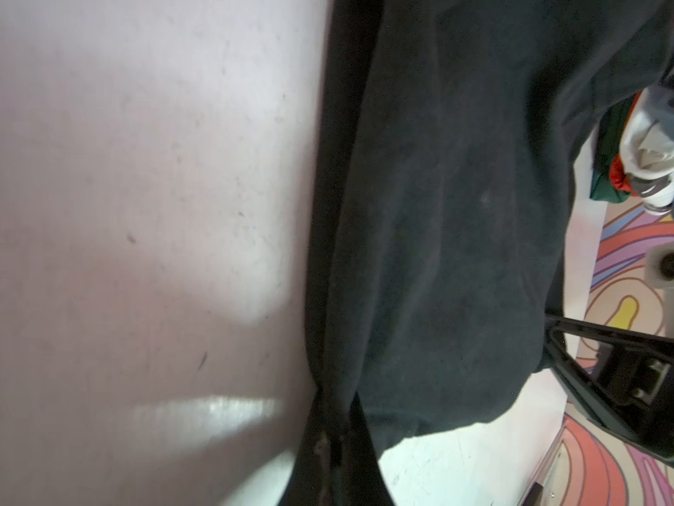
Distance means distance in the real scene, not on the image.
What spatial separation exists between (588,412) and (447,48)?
10.27 inches

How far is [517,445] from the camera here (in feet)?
1.05

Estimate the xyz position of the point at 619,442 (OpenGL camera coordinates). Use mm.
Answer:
(515, -323, -543)

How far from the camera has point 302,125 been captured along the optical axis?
0.234ft

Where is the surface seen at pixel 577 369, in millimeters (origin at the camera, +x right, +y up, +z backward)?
(177, -80, -217)

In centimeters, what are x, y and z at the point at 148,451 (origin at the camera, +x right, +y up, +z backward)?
(-4.3, -4.2, -6.3)

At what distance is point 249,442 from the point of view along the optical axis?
0.08 meters

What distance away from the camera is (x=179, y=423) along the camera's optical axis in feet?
0.22

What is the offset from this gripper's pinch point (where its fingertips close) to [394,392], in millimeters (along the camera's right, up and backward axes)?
(26, 1, -13)

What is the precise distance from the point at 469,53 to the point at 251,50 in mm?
63

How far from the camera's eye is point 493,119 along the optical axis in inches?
3.88

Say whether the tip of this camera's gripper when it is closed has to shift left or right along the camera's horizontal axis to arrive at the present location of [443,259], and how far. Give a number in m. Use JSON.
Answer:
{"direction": "right", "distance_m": 0.042}

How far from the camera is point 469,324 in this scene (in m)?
0.12

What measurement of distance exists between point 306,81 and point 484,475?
314 mm

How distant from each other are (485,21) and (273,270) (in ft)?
0.30

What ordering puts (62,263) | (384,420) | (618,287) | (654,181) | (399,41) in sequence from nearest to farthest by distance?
(62,263) < (399,41) < (384,420) < (654,181) < (618,287)

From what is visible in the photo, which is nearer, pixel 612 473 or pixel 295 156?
pixel 295 156

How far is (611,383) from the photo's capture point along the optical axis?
210 mm

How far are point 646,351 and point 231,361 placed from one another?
10.76 inches

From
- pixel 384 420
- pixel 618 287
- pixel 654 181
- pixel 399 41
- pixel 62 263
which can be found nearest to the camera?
pixel 62 263

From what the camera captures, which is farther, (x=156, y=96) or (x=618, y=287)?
(x=618, y=287)

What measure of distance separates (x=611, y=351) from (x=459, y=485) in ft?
0.48

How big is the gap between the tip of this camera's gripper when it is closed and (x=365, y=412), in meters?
0.02

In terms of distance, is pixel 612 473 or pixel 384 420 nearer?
pixel 384 420

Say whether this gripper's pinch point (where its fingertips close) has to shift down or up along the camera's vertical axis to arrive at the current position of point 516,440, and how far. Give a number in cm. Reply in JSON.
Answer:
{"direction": "down", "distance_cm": 14.1}

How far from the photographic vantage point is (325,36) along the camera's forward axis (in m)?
0.07

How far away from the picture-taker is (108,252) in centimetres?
5.2
